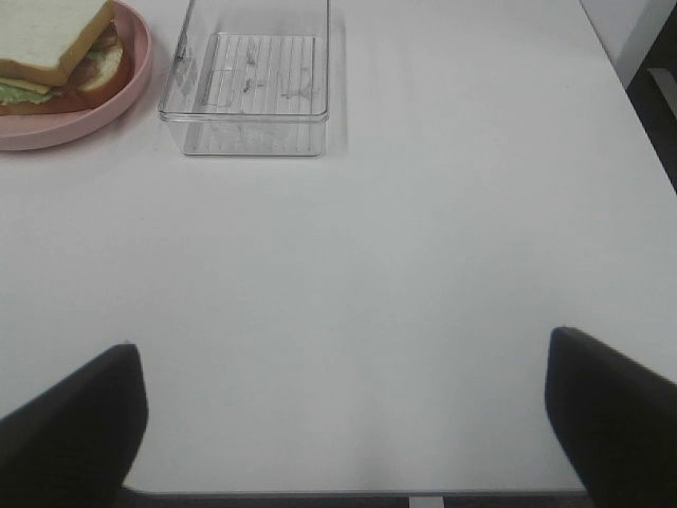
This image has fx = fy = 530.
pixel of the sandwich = (58, 48)
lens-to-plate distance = 44.4cm
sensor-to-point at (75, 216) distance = 40.9cm
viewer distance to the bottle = can't see any bottle
